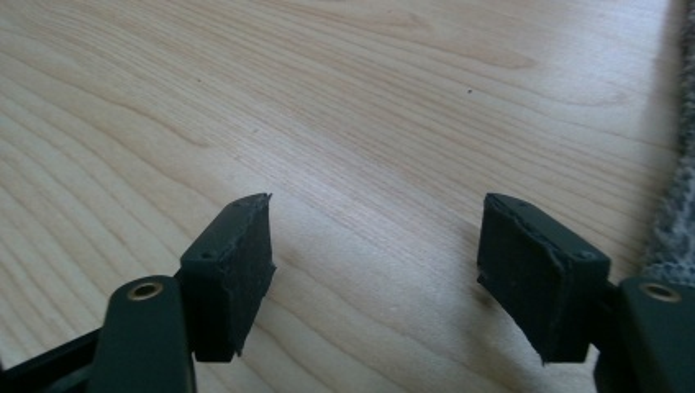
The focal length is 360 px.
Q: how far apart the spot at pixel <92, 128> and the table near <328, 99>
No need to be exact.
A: about 94 millimetres
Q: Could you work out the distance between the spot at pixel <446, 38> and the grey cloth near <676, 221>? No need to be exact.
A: about 100 millimetres
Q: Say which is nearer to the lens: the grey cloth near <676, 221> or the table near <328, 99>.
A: the grey cloth
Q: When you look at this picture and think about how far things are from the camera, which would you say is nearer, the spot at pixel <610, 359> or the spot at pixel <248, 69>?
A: the spot at pixel <610, 359>
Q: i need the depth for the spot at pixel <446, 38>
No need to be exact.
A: about 146 millimetres
